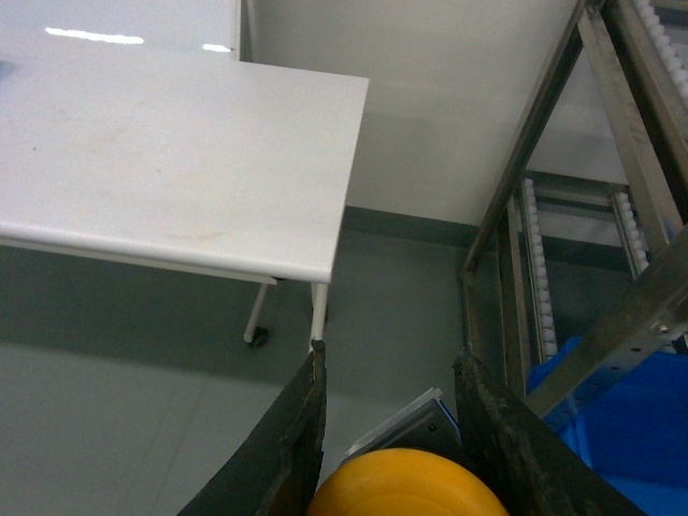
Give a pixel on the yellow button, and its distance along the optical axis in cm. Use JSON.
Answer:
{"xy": [404, 487], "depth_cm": 7.1}

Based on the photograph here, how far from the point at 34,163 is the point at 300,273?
39.2 cm

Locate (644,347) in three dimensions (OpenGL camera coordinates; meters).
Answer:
(0.374, -0.099, -0.541)

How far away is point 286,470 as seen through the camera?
0.213 ft

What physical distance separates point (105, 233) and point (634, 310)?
0.63 m

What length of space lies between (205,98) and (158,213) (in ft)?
0.93

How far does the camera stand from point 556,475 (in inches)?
2.52

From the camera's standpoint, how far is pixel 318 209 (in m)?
0.55

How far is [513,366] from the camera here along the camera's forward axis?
3.227 feet

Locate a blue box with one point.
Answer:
(633, 429)

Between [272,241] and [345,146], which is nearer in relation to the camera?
[272,241]

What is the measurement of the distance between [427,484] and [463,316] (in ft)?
4.35

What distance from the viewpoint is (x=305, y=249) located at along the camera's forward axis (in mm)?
503

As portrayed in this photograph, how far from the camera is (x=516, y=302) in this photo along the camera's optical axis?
102.6 centimetres

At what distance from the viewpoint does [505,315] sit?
1.07m

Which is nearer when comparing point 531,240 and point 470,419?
point 470,419

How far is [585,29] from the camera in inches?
31.14

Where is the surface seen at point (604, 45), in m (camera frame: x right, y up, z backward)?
(0.445, 0.390, -0.741)

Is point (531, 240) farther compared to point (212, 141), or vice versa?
point (531, 240)
